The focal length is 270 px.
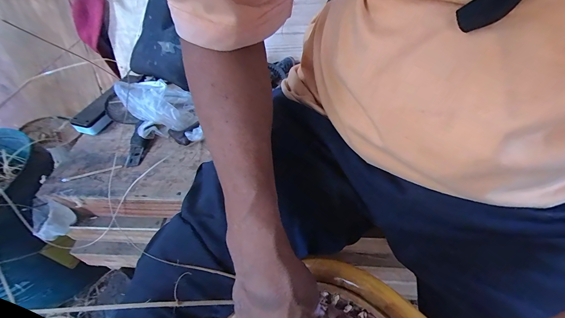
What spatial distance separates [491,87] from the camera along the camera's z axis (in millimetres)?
166

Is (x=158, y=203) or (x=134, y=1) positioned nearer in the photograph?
(x=158, y=203)

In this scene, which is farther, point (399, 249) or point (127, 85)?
point (127, 85)

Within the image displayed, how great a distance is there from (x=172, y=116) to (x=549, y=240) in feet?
1.641

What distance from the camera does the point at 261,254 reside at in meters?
0.208

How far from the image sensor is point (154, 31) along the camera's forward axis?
586mm

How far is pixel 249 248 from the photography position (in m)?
0.211

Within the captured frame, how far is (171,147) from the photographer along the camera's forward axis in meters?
0.478

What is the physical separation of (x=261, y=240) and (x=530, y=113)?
190 mm

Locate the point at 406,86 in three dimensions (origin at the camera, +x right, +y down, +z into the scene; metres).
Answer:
(0.088, -0.052, 0.191)

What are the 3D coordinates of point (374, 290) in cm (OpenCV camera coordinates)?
(9.4, 13.4, 27.5)

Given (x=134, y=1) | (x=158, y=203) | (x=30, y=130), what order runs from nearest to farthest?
(x=158, y=203) → (x=134, y=1) → (x=30, y=130)

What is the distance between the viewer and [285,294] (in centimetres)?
20.8

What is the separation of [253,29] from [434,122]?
0.529ft

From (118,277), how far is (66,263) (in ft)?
0.352

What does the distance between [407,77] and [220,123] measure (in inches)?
5.76

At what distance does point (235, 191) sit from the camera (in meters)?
0.219

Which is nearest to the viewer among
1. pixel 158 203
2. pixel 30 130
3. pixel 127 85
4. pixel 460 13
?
pixel 460 13

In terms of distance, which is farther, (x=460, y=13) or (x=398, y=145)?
(x=398, y=145)

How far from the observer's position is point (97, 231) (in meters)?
0.478

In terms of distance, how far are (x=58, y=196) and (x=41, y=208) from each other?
41 mm

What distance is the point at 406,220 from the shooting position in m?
0.281

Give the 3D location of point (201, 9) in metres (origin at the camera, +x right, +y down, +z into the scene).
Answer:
(-0.062, -0.114, 0.205)
